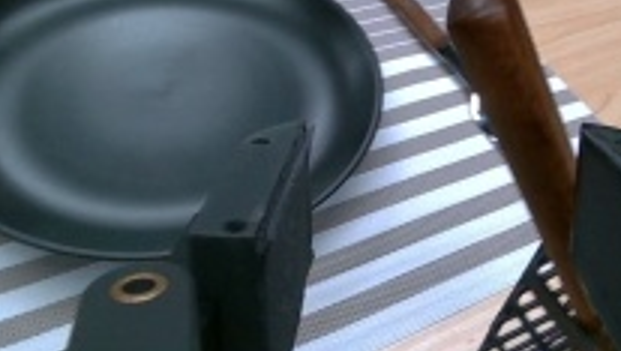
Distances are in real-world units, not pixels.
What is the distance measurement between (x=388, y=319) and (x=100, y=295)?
0.215m

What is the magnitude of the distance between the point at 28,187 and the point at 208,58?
11.2cm

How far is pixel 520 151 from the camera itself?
93 millimetres

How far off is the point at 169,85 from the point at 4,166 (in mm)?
84

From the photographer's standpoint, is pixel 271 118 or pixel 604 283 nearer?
pixel 604 283

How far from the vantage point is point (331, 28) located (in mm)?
352

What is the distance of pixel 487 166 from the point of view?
32.8 centimetres

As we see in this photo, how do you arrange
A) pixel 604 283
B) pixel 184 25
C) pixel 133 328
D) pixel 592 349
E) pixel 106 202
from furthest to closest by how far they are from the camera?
pixel 184 25 → pixel 106 202 → pixel 592 349 → pixel 604 283 → pixel 133 328

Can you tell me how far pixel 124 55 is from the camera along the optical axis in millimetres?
347

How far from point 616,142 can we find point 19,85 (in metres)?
0.301

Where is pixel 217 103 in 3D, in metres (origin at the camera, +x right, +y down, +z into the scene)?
(-0.045, -0.036, 0.332)

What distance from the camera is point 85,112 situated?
1.052ft

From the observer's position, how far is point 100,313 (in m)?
0.067

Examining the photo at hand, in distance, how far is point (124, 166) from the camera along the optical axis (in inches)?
11.92

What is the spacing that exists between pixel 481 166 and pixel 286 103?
0.343 feet

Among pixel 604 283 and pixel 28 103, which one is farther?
pixel 28 103

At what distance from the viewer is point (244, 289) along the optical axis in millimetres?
73

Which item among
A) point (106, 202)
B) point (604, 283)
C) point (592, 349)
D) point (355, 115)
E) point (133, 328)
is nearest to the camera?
point (133, 328)

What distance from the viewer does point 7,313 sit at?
10.36 inches

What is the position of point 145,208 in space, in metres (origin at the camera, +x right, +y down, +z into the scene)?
(-0.069, 0.014, 0.288)

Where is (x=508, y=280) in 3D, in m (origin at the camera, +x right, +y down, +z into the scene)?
(0.089, 0.047, 0.287)

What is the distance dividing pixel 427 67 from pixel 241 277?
31.8cm

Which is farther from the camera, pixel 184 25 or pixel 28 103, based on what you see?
pixel 184 25
